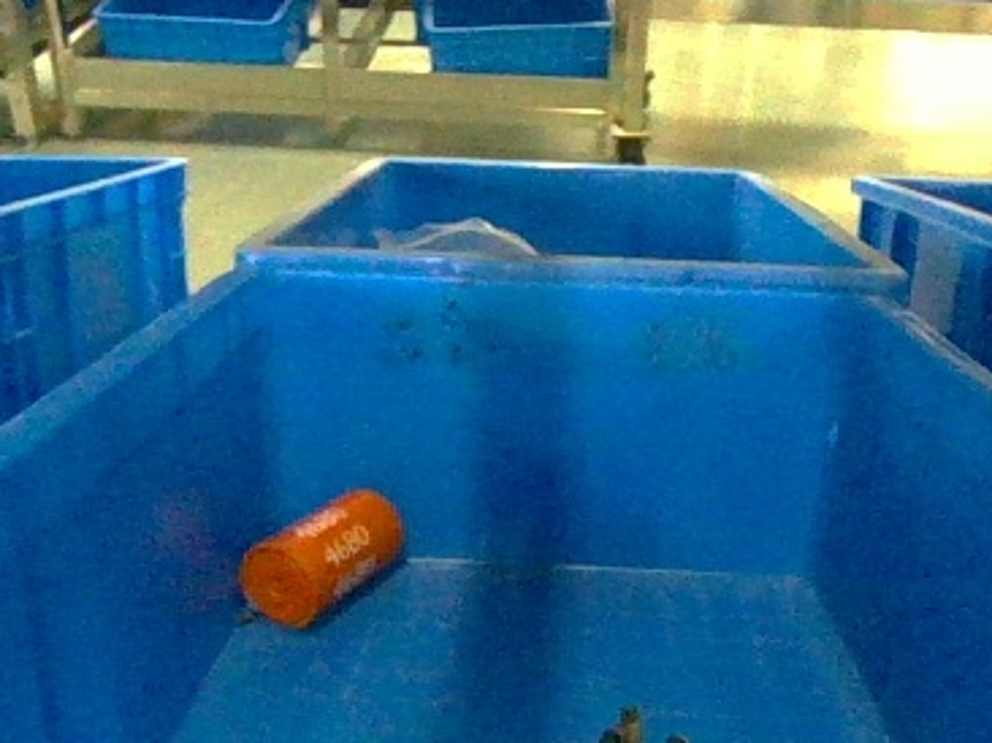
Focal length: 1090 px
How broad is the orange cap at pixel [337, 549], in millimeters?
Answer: It measures about 43 mm.
